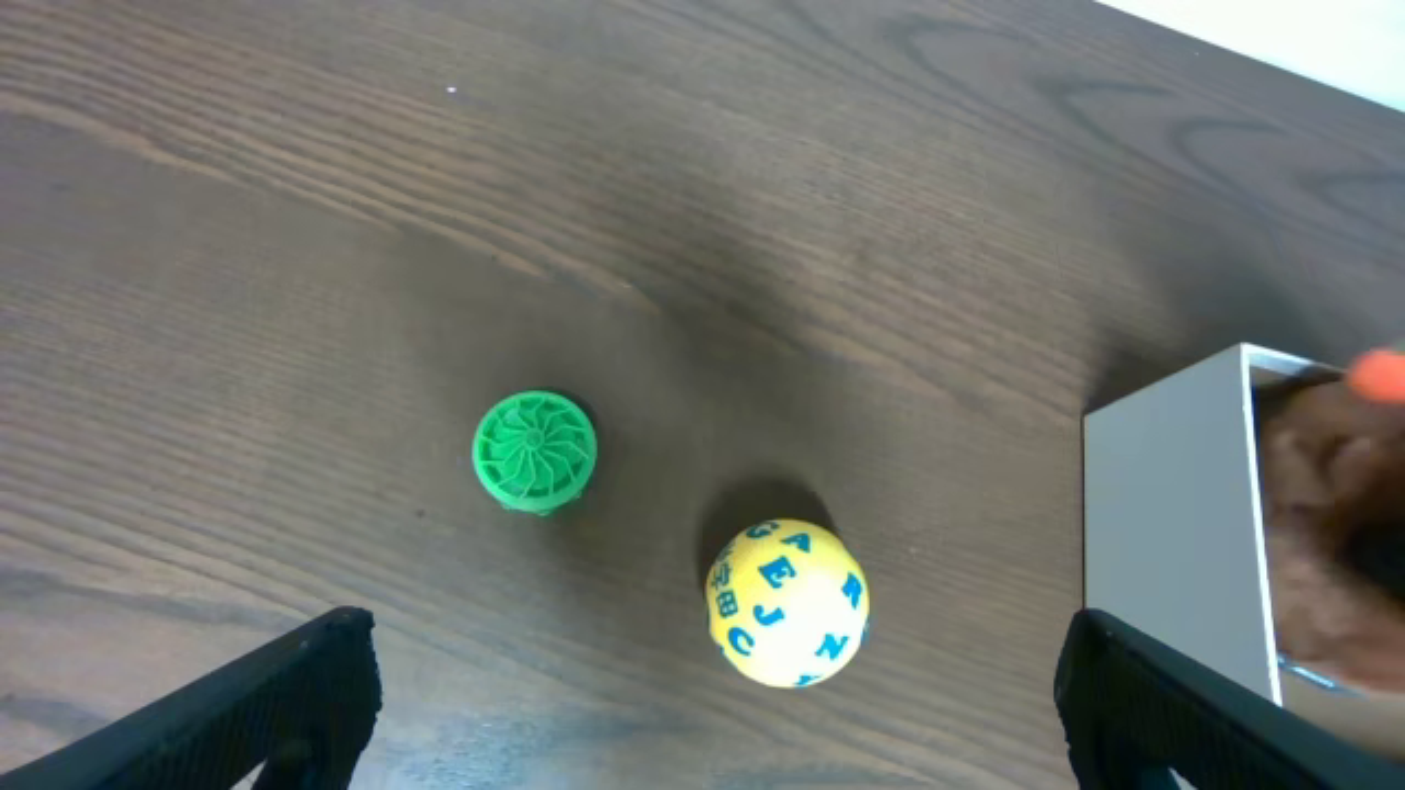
Q1. If you packed items into a bag while scanning the picture left to right, would the ball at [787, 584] go in after the green round toy?
A1. yes

Q2. If a tool sweeps the ball rightward in the camera image, does the ball get closer to the green round toy?
A2. no

